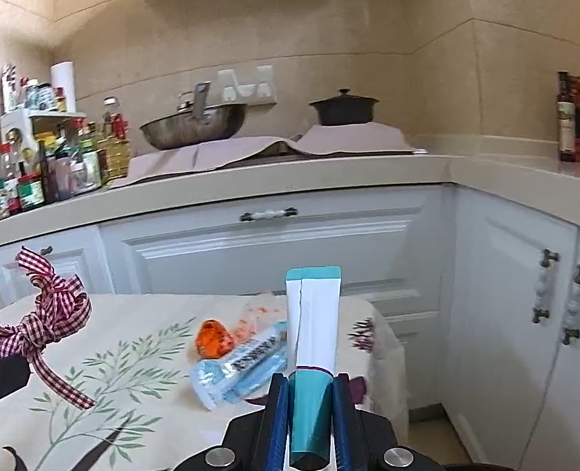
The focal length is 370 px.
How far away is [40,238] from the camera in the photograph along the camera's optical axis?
758mm

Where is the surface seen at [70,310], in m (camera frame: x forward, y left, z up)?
(0.177, 0.121, -0.036)

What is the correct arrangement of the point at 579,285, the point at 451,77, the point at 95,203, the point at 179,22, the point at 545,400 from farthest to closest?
the point at 179,22 → the point at 451,77 → the point at 95,203 → the point at 545,400 → the point at 579,285

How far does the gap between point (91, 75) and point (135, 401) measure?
132.1 centimetres

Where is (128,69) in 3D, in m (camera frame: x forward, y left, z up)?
(1.201, 0.592, 0.631)

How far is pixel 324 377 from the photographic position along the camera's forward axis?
11.6 centimetres

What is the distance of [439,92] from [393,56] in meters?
0.30

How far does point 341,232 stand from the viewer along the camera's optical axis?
2.618ft

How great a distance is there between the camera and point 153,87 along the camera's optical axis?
122.3 cm

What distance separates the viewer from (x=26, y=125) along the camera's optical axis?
0.85 m

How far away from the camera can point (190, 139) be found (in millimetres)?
937

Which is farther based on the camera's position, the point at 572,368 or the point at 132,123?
the point at 132,123

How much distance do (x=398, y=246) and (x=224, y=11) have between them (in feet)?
3.37

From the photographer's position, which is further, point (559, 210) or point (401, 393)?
point (401, 393)

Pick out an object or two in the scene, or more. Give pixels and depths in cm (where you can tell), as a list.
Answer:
- flat white tube (313, 320): 14.0 cm
- clear-blue packet (244, 372)
- orange wrapper (215, 338): 38.2 cm

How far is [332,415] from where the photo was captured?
0.352 feet

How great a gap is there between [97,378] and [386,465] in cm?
40.5

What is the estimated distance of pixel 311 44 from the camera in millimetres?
1206
